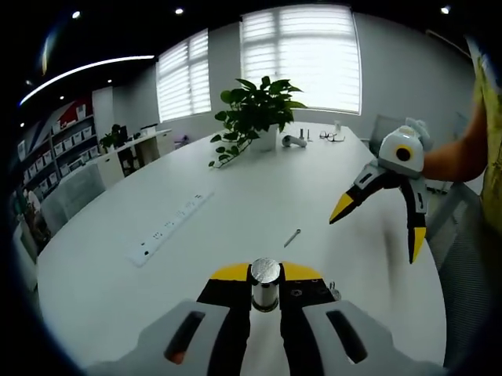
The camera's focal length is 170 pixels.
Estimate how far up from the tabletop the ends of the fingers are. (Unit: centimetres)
Around 12.2 cm
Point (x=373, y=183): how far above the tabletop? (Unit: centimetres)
Around 12.6 cm
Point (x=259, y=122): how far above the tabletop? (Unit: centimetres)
Around 15.1 cm
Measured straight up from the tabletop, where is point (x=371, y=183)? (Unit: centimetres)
Around 12.5 cm
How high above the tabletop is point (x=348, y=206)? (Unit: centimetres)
Around 9.8 cm
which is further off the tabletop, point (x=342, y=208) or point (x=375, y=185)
Point (x=375, y=185)
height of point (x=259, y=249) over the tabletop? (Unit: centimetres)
Around 0.0 cm
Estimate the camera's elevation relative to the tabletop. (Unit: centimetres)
Around 23.1 cm
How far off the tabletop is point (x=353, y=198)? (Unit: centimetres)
Around 10.7 cm
